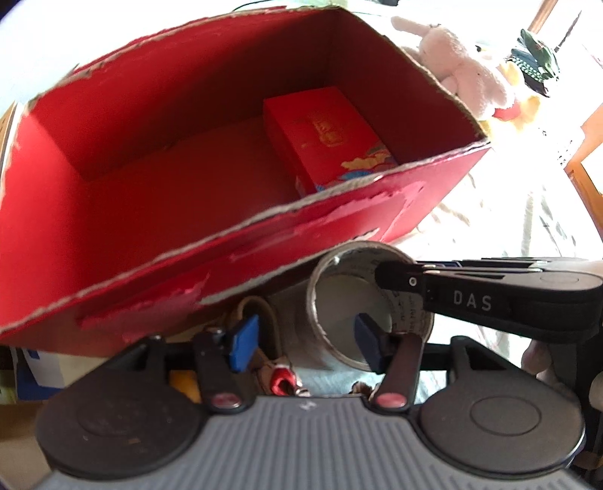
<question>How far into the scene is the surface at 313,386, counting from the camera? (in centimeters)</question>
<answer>~19.6 centimeters</answer>
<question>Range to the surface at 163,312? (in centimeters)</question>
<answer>~12.7 centimeters</answer>
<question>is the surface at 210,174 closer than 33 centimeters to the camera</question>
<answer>yes</answer>
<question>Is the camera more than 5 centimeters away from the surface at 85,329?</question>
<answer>yes</answer>
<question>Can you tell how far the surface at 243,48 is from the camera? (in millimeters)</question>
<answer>~196 millimeters</answer>
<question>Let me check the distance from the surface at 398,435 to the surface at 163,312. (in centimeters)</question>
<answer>~12.2 centimeters</answer>
